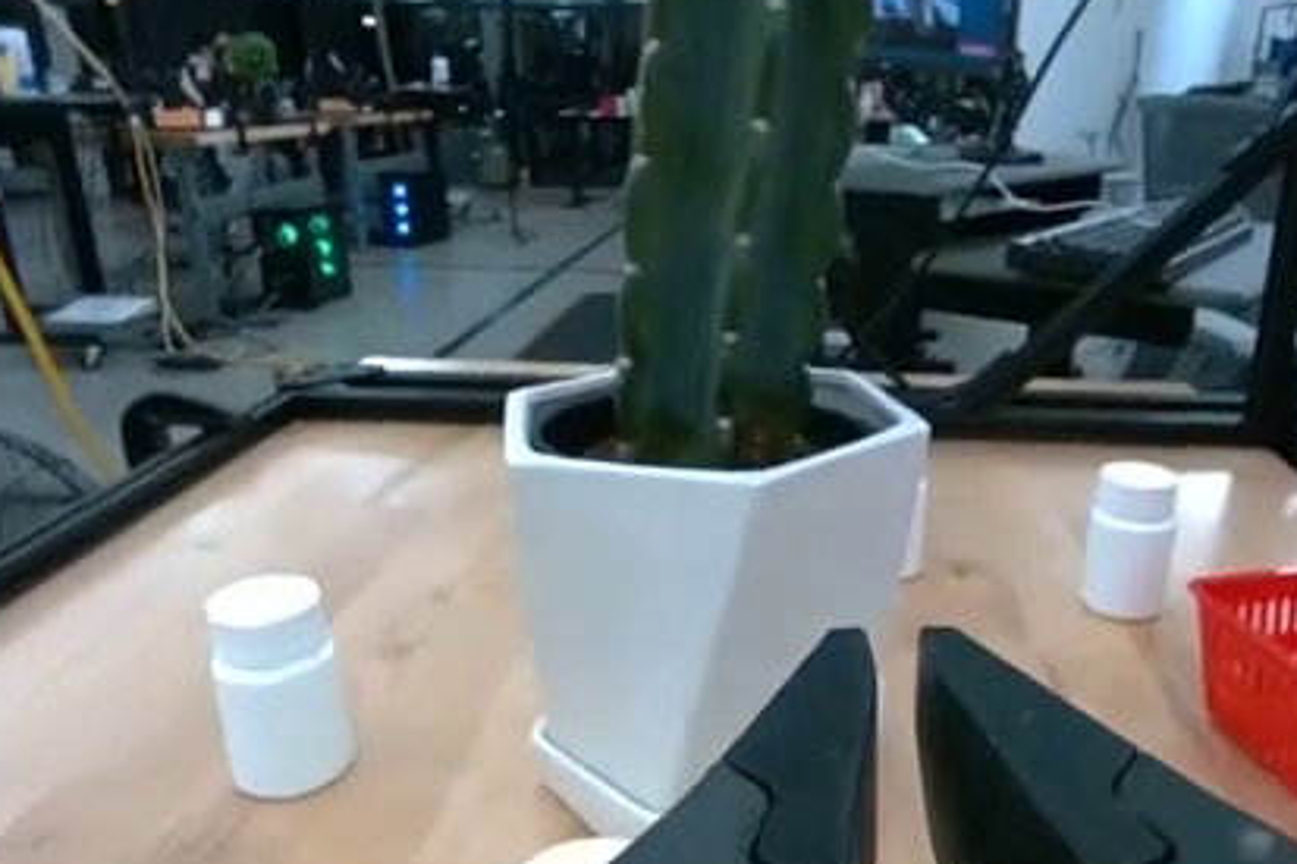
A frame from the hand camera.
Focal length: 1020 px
Operator: what is distance of the round cap at pixel (x=265, y=614) to the camera
(in cm)
Robot: 34.3 cm
Operator: real length of the white-capped bottle at pixel (x=277, y=677)? (in cm)
Robot: 7.9 cm
